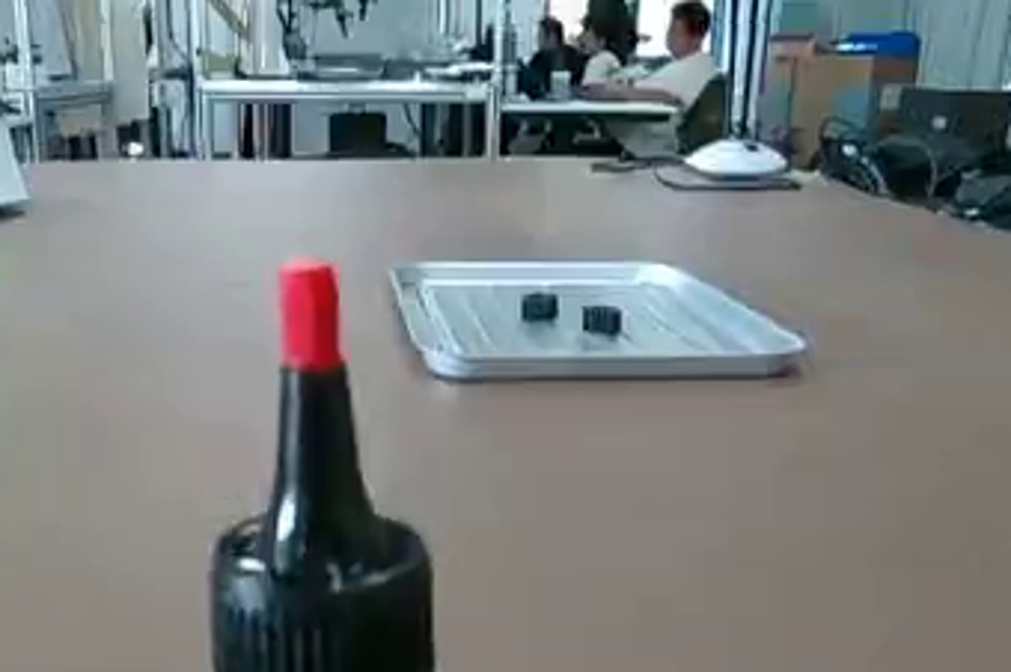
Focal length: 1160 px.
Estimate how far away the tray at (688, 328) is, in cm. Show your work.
Actual span ≈ 20.1 cm
Edge pixels: (405, 321), (774, 321)
Span in the image = 774 - 405 = 369 px
Distance from the camera = focal length * actual span / span in the image = 1160 * 20.1 / 369 = 63.2 cm
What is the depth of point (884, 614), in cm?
32.9
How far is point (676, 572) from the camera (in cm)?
35.5
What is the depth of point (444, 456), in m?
0.457
